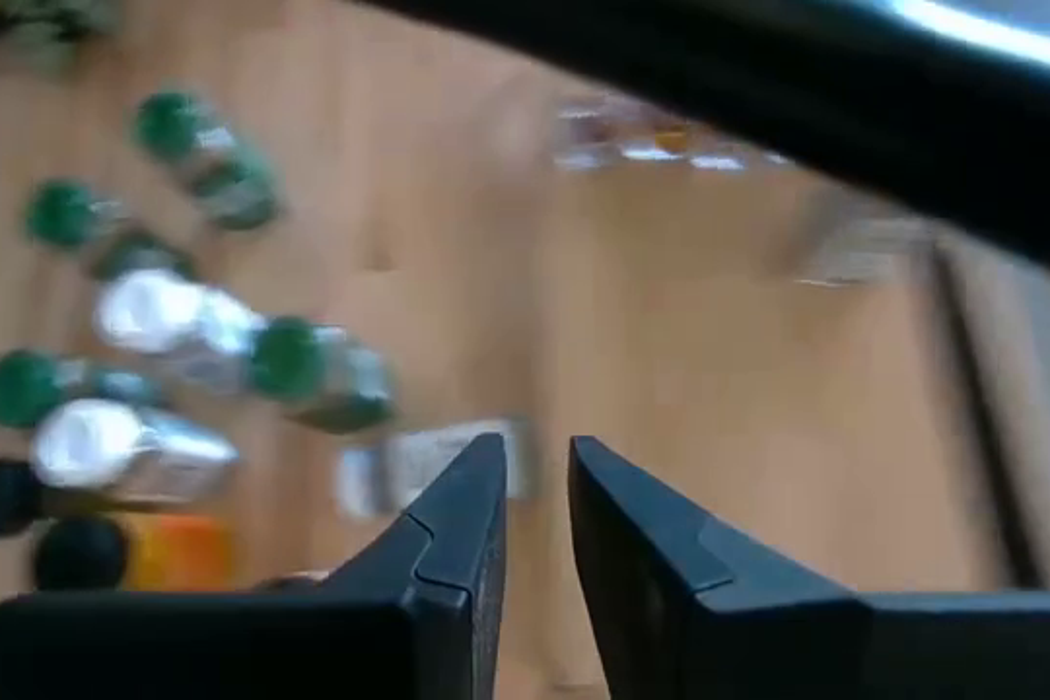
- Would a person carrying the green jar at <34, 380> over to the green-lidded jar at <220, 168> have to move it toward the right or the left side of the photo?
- Right.
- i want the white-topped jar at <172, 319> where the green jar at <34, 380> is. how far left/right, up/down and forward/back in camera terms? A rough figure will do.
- 8 centimetres to the left, 3 centimetres down, 0 centimetres forward.
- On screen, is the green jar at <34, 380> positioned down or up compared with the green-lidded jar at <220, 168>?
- Down.
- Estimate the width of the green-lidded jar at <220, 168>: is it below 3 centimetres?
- No.
